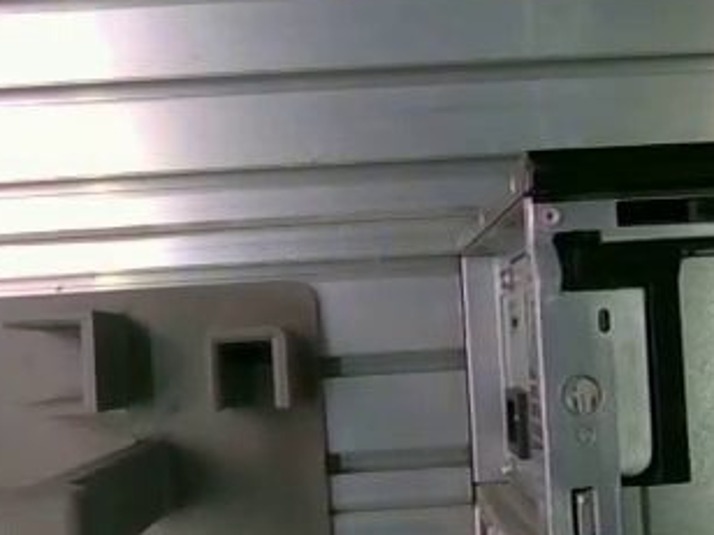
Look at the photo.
Let me know the depth of the point at 3,96. 39.0 cm
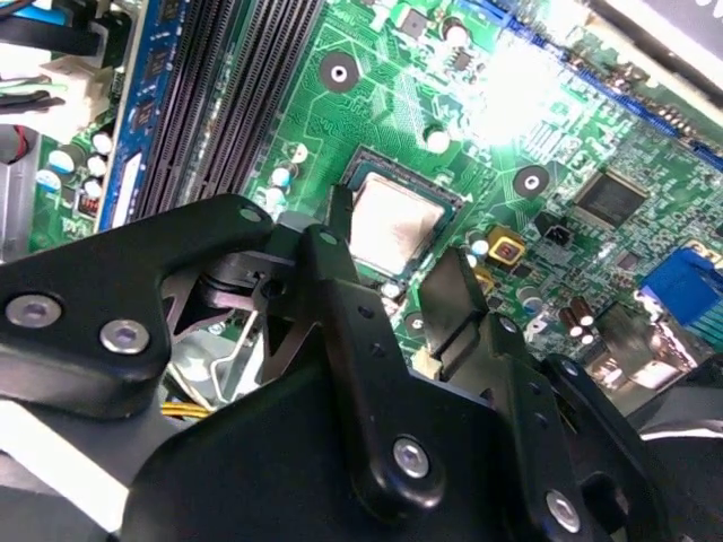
Let me know the depth of the point at 25,195. 17.1 cm
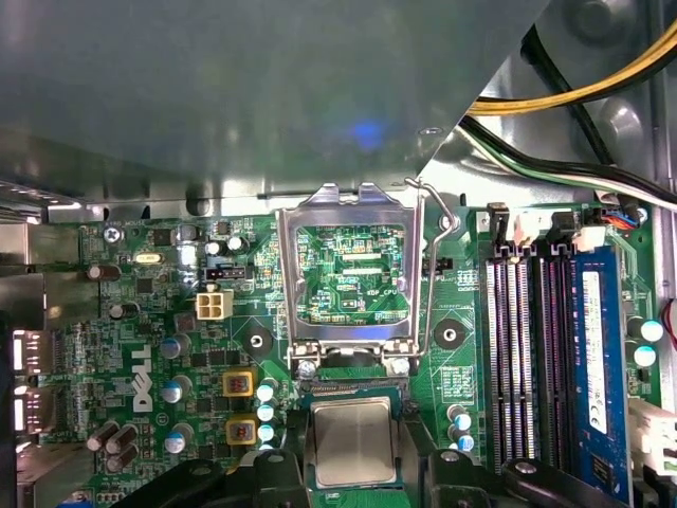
Let me know the depth of the point at 97,307. 16.6 cm
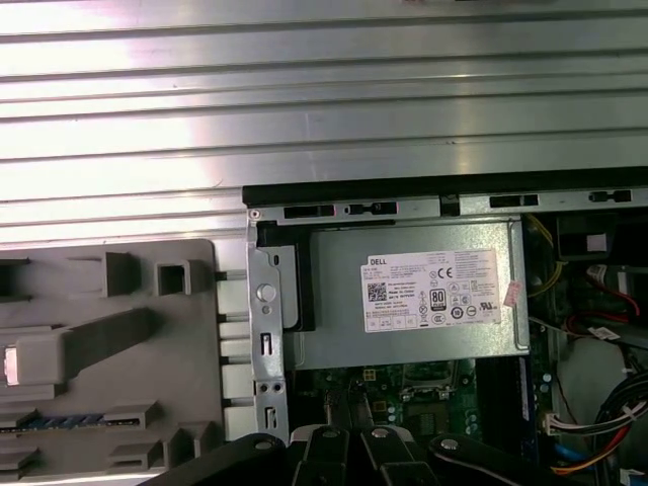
Let me know the depth of the point at 237,59. 38.7 cm
